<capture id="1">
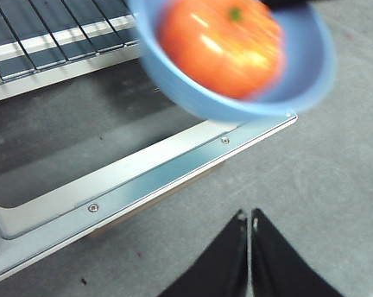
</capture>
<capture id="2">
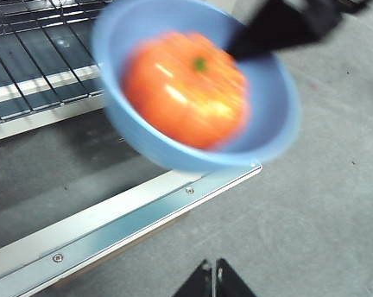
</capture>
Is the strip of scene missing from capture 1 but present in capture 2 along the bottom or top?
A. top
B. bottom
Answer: A
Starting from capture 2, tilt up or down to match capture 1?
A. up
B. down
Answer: B
